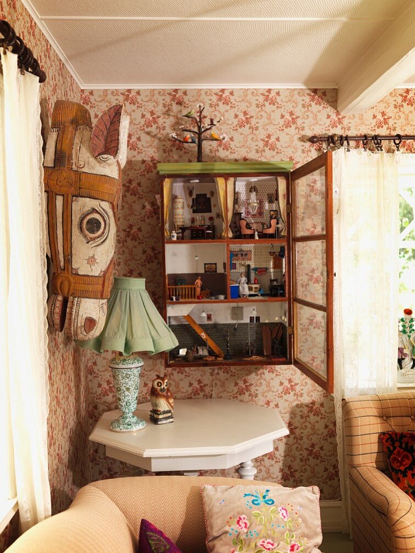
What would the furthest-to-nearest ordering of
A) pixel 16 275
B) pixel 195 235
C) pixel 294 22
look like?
pixel 195 235, pixel 294 22, pixel 16 275

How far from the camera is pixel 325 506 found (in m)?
3.05

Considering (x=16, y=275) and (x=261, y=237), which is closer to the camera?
(x=16, y=275)

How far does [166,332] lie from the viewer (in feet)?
8.18

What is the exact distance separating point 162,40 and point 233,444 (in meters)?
1.89

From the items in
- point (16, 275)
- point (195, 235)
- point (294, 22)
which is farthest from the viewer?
point (195, 235)

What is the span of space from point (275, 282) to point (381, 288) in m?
0.65

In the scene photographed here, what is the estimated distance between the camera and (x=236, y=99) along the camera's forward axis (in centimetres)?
302

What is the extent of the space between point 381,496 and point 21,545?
60.3 inches

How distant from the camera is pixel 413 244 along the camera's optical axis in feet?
11.2

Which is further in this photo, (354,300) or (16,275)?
(354,300)

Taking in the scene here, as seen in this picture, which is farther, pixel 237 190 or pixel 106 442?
pixel 237 190

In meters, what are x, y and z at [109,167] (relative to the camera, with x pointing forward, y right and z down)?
(1.99, -0.39, -0.43)

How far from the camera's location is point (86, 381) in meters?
2.98

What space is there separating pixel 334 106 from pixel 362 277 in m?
1.05

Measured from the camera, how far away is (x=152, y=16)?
210 centimetres

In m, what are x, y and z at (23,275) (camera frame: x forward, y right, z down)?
(1.62, -0.59, 0.00)

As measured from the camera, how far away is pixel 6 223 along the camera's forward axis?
5.62 ft

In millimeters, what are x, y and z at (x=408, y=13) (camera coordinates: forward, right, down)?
(2026, 806, -1054)

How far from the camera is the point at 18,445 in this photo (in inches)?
63.8

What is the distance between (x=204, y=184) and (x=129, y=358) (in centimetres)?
108

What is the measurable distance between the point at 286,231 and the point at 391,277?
70 centimetres

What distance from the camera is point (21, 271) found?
5.27 feet
